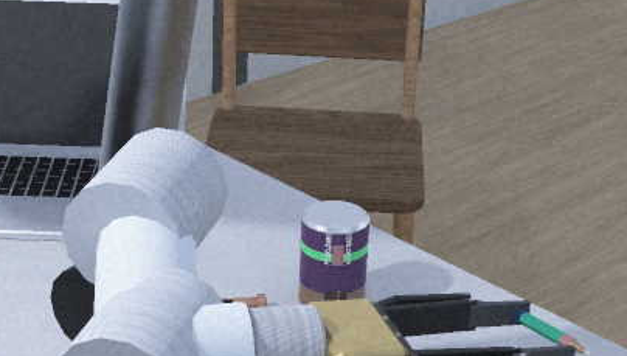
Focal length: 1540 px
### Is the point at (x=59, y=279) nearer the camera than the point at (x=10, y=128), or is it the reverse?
The point at (x=59, y=279)

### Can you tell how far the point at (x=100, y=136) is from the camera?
2.01 metres

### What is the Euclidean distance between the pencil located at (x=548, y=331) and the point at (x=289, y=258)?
0.72 metres

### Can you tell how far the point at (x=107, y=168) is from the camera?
1.14 metres

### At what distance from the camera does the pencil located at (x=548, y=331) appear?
1.11 metres

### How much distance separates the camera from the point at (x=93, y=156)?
2.00 metres

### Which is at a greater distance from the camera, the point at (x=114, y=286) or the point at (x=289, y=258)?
The point at (x=289, y=258)

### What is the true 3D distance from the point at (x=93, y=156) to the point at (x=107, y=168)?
0.88 metres

